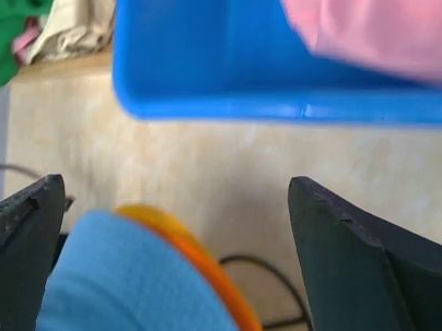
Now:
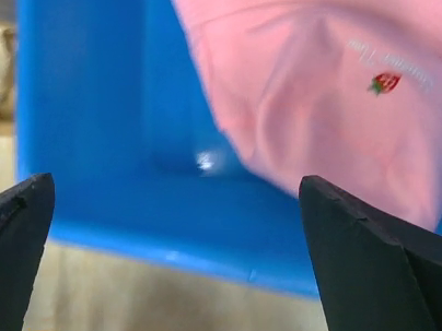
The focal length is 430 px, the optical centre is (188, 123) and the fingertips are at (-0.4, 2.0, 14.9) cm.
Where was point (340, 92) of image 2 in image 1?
out of view
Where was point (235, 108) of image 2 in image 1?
[307, 4]
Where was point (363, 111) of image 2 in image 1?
out of view
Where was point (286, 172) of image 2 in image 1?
[346, 40]
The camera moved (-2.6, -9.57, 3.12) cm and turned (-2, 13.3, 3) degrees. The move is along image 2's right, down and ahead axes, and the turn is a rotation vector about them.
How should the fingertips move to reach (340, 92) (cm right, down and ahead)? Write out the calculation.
In image 1: out of view, so can't triangulate
Estimated depth ≈ 26.3 cm
Right of the camera = (x − centre x) × depth / focal length = (340 − 188) × 26.3 / 430 = 9.3 cm
Down from the camera = (y − centre y) × depth / focal length = (92 − 123) × 26.3 / 430 = -1.9 cm
From the fingertips = (right, down, depth) − fingertips = (9.3, -1.9, 26.3) − (-0.4, 2.0, 14.9) = (9.7, -3.9, 11.4) cm
Between the fingers? no
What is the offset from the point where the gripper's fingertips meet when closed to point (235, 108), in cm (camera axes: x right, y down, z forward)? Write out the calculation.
In image 1: (307, 4)
Lens distortion: small
Corrected for the turn = (307, 4) rotated by (2, -13.3, -3) degrees = (198, -11)
Shift in y = -11 − 108 = -119 px
Pixels from centre = -11 − 123 = -134 px
Depth = (focal length × move down − pixels from centre × move ahead) / shift = (430 × (-9.57) − (-134) × 3.12) / (-119) = (-4115.1 − (-418.08)) / (-119) = -3697.02 / (-119) = 31.1 cm
Right of the camera = (x − centre x) × depth / focal length = (235 − 188) × 31.1 / 430 = 3.4 cm
Down from the camera = (y − centre y) × depth / focal length = (108 − 123) × 31.1 / 430 = -1.1 cm
From the fingertips = (right, down, depth) − fingertips = (3.4, -1.1, 31.1) − (-0.4, 2.0, 14.9) = (3.8, -3.1, 16.2) cm
Between the fingers? no
